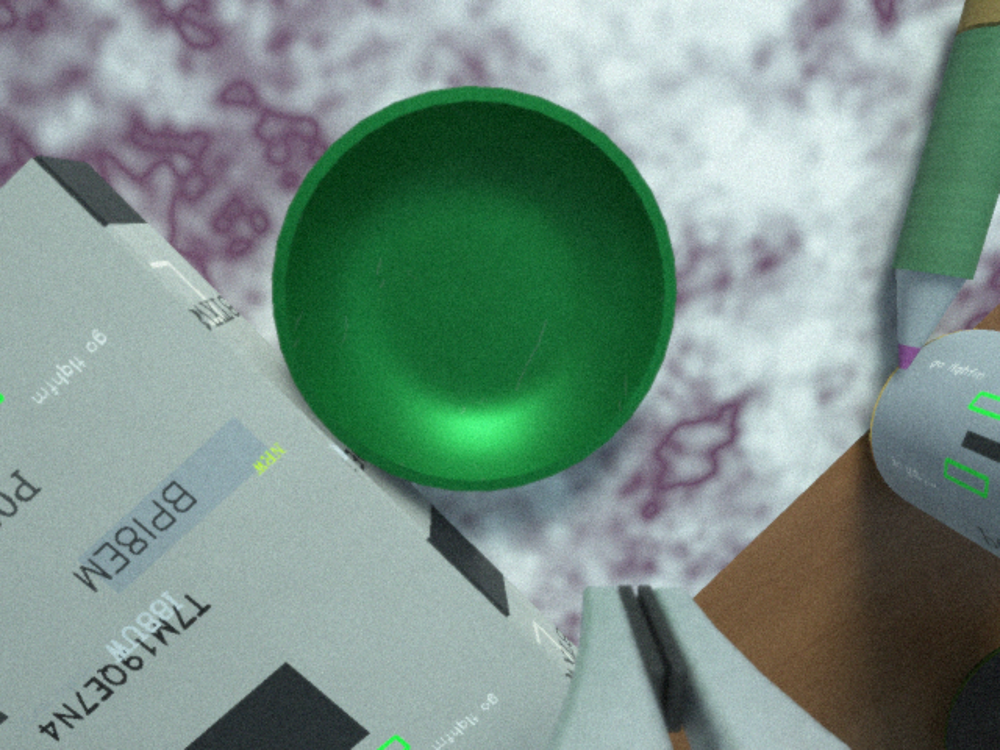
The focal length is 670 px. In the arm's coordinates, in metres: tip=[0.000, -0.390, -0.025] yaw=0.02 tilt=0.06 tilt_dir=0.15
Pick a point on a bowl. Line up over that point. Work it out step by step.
Bowl: pixel (474, 288)
Where the gripper would land: (552, 447)
Error right in the image ~ -0.020 m
Error up in the image ~ 0.037 m
Image right, in the arm's axes = (cos(yaw), sin(yaw)) = (cos(0.02), sin(0.02)) = (1.000, 0.020)
Image up, in the arm's axes = (-sin(yaw), cos(yaw)) = (-0.020, 1.000)
Move = error right * image right + error up * image up = -0.020 * (1.000, 0.020) + 0.037 * (-0.020, 1.000) = (-0.021, 0.037) m
New position = tip + move = (0.000, -0.390) + (-0.021, 0.037) = (-0.021, -0.353) m
Length of the move = sqrt((-0.021)**2 + 0.037**2) = 0.043 m
Lined up already (within 0.02 m)? 0.043 >= 0.02, so no
